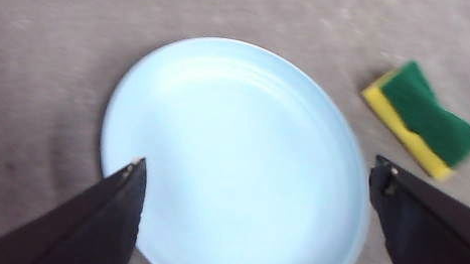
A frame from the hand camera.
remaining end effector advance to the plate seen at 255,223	17 cm
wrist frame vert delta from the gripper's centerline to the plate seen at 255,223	Down: 14 cm
